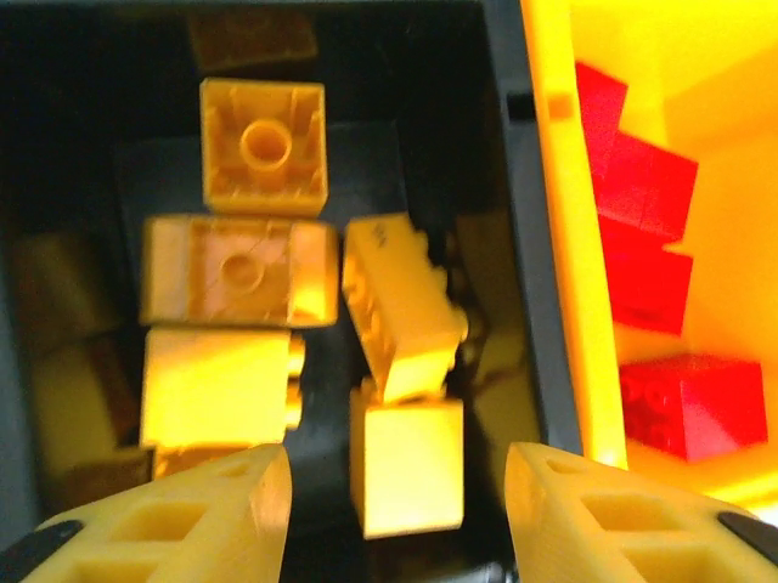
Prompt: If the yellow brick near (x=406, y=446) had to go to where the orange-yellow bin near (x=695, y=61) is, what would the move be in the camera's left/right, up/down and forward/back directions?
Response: 11.2 centimetres right, 13.5 centimetres up, 3.5 centimetres forward

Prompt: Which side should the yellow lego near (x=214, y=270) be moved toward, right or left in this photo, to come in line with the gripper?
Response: Right

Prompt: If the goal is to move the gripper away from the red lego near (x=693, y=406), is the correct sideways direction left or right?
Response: Left

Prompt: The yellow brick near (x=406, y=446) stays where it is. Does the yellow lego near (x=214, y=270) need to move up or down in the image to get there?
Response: Down

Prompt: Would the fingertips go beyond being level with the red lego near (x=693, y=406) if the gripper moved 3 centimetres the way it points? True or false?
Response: False

